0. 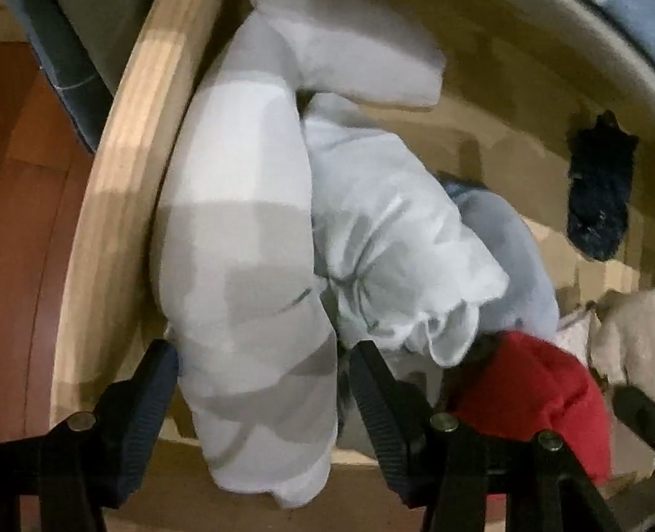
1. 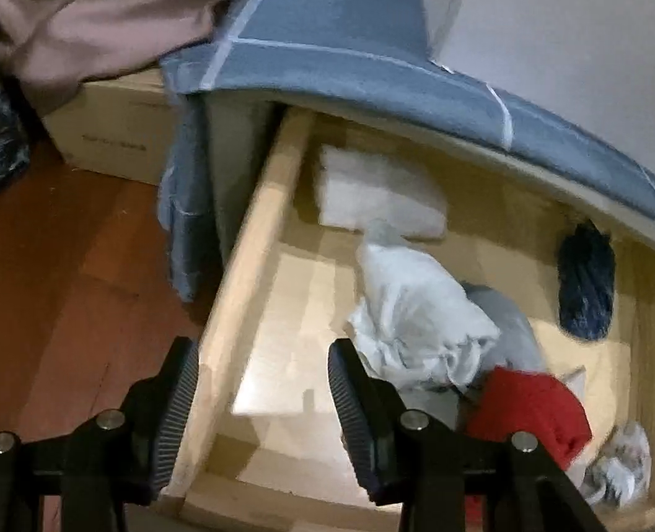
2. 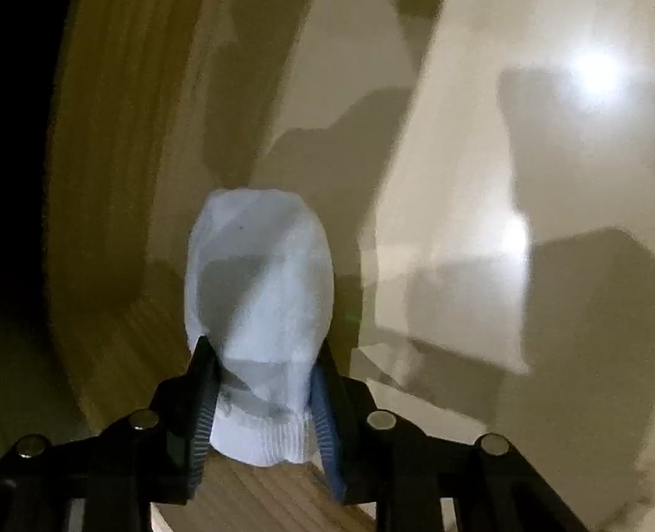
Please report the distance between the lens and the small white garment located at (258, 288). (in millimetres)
Its depth is about 94 mm.

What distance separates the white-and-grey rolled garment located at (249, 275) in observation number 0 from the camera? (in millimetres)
117 mm or so.

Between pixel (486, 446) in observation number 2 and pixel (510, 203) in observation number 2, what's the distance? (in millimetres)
Best guess: 64 mm.

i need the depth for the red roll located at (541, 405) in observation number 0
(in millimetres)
I'd estimate 106 mm.

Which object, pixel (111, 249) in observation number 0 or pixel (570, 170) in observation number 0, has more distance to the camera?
Pixel (570, 170) in observation number 0, by depth.

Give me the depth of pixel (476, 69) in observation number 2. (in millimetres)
Approximately 96 mm.

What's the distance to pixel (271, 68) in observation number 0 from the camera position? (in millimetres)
Close to 127 mm.

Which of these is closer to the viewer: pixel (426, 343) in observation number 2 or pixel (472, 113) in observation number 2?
Pixel (472, 113) in observation number 2 is nearer.

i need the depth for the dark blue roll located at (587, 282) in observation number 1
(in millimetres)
Estimated at 271 mm.

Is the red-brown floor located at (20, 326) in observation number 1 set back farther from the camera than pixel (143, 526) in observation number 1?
Yes

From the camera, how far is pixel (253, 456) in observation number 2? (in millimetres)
That's 102 mm.

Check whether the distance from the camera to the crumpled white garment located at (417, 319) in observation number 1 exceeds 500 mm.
No

